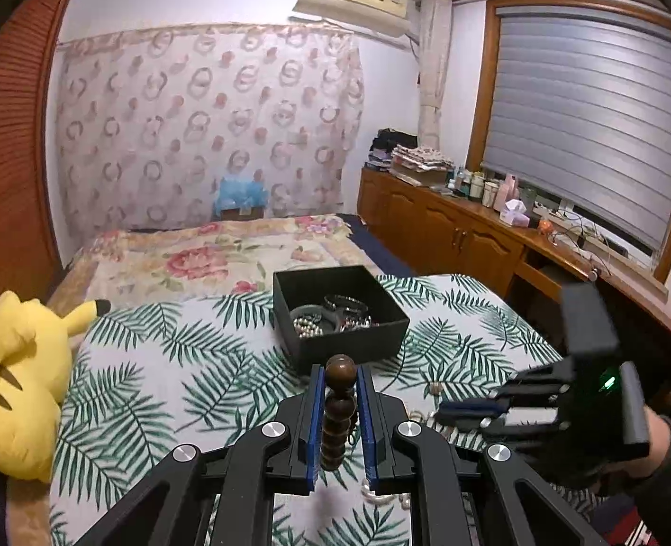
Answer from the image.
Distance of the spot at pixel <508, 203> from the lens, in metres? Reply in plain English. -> Approximately 1.318 m.
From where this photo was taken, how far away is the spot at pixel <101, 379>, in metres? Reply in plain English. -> 0.233 m.
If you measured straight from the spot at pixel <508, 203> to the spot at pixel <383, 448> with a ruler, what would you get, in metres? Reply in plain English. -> About 1.597 m, straight-line.
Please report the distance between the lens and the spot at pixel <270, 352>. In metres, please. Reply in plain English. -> It's 0.321 m away.
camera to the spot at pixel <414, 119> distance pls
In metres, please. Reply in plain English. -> Depth: 2.217 m.
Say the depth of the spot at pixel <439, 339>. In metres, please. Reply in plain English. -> That's 0.376 m.
